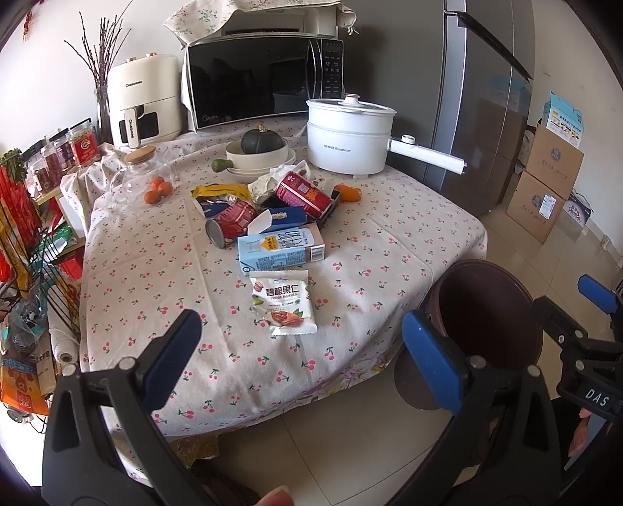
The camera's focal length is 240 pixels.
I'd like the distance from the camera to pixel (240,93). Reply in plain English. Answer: It's roughly 534 mm from the lens.
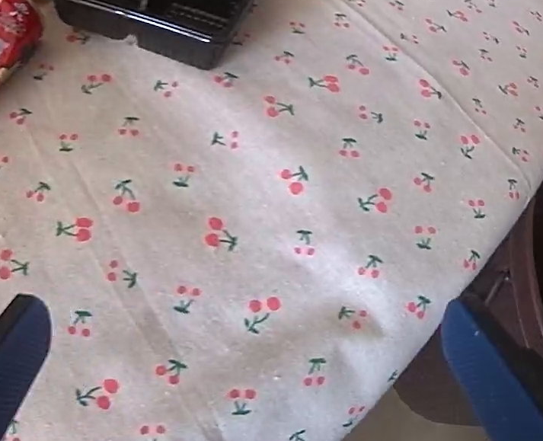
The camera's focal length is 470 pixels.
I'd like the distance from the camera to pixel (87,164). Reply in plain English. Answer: It's roughly 214 mm from the lens.
